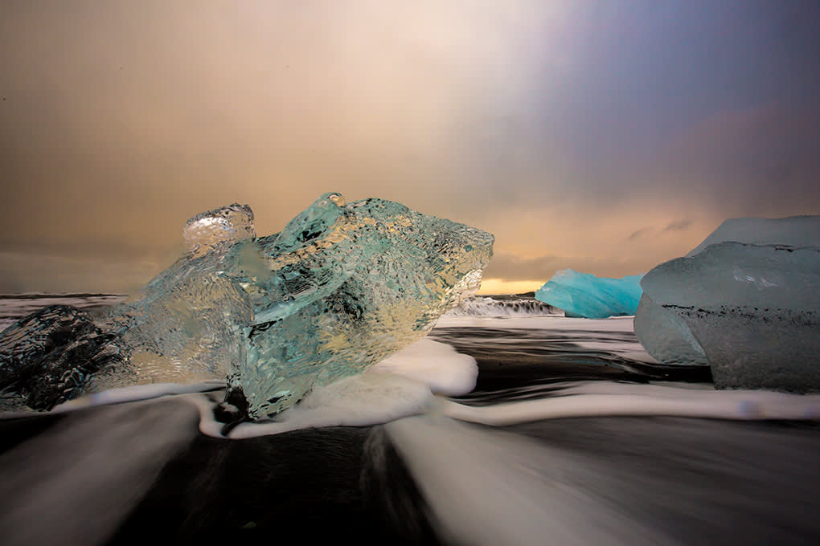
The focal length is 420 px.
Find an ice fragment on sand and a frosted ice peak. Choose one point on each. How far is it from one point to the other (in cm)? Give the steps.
Ice fragment on sand: at (591, 294), depth ≈ 404.1 cm
Frosted ice peak: at (301, 297), depth ≈ 75.6 cm
Gap in the image plane ≈ 192.8 cm
Depth gap = 404.1 − 75.6 = 328.5 cm
Distance = √(gap in the image plane² + depth gap²) = √(192.8² + 328.5²) = 380.9 cm
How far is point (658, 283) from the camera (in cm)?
98.0
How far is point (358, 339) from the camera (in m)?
0.81
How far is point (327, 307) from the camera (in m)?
0.78
